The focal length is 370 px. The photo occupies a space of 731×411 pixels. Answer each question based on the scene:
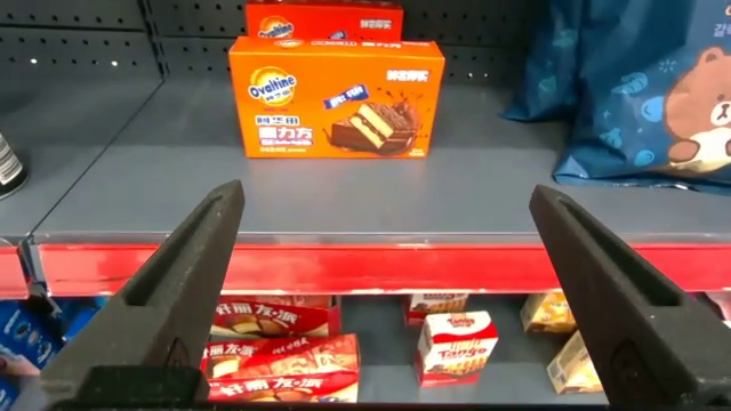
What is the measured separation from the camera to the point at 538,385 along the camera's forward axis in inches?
22.71

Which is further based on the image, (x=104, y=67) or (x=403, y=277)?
(x=104, y=67)

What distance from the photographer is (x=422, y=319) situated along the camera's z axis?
619 millimetres

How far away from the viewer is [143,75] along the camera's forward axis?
0.474 metres

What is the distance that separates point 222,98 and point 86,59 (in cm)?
18.3

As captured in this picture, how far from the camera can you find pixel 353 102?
0.318 meters

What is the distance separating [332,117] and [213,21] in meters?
0.232

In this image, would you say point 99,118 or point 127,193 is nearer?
point 127,193

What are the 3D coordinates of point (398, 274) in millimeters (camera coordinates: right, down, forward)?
(26, 56, 294)

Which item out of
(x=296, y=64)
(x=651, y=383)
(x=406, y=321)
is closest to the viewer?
(x=651, y=383)

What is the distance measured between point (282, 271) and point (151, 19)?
13.96 inches

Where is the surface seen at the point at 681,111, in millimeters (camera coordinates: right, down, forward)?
(256, -74, 304)

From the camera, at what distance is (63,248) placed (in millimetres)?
270

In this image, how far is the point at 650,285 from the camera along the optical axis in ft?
0.274

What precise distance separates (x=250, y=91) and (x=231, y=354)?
0.354 metres

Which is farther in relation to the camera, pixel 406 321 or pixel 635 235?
pixel 406 321

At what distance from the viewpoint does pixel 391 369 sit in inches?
22.70

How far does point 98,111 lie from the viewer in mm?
408

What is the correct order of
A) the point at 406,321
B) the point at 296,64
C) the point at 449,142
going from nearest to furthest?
the point at 296,64 < the point at 449,142 < the point at 406,321

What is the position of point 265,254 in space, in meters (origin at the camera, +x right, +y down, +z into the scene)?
(-0.073, 0.038, 0.279)

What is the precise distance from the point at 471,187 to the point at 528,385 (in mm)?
408

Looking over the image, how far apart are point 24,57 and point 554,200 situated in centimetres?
60.7

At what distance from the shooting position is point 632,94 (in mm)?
315
